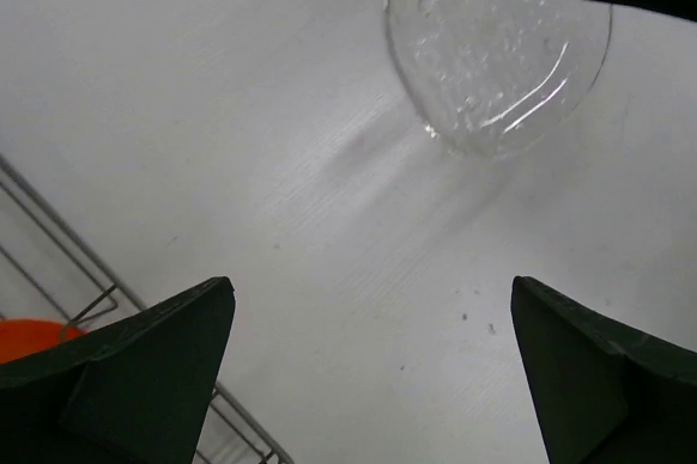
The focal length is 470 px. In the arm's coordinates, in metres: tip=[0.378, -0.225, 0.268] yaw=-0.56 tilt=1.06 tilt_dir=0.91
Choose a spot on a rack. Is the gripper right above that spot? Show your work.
Rack: pixel (54, 278)
Going straight down, the gripper lands at: (328, 303)
Offset right in the picture ≈ -0.209 m
Offset up in the picture ≈ 0.020 m
Picture right, in the arm's axes = (cos(yaw), sin(yaw)) = (cos(-0.56), sin(-0.56)) = (0.847, -0.531)
Picture up, in the arm's axes = (-sin(yaw), cos(yaw)) = (0.531, 0.847)
Move = offset right · picture right + offset up · picture up = -0.209 · (0.847, -0.531) + 0.020 · (0.531, 0.847) = (-0.166, 0.128) m
Target = tip + move = (0.378, -0.225) + (-0.166, 0.128) = (0.212, -0.097) m
Distance to move = √((-0.166)² + 0.128²) = 0.210 m
Lined up (within 0.02 m)? 0.210 ≥ 0.02, so no
